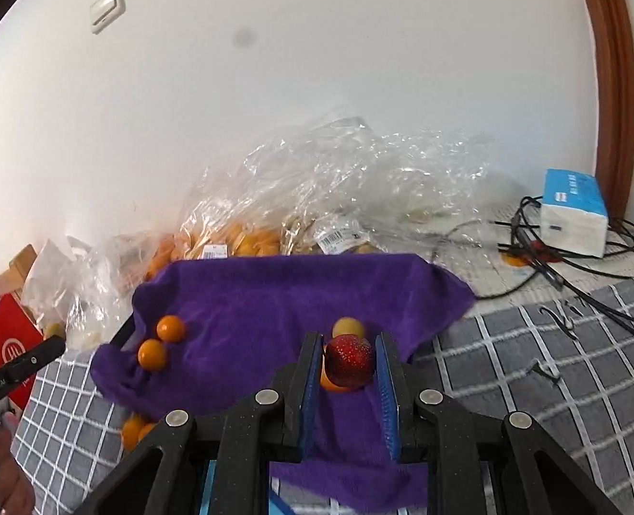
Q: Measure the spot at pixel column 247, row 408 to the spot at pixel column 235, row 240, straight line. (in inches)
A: 13.1 in
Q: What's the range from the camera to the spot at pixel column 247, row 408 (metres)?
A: 0.072 m
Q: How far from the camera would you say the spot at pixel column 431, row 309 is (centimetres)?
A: 22.1 cm
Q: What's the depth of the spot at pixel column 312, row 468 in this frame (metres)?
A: 0.135 m
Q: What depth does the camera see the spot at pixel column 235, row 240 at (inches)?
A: 15.3 in
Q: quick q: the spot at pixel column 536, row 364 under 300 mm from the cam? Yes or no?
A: Yes
